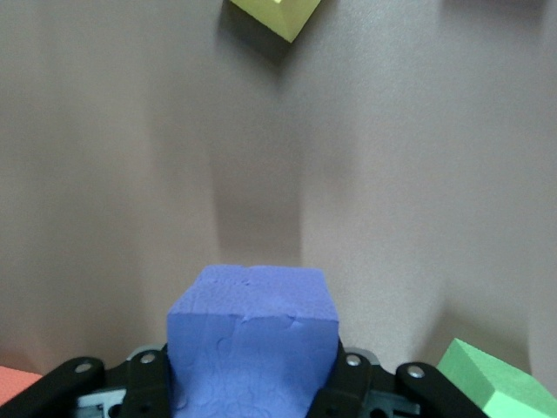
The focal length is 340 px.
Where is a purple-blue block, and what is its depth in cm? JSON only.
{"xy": [254, 330], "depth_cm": 11.1}
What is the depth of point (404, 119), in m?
0.229
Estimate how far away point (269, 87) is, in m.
0.239
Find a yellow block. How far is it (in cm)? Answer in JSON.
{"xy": [285, 16], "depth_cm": 19.3}
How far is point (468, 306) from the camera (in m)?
0.239
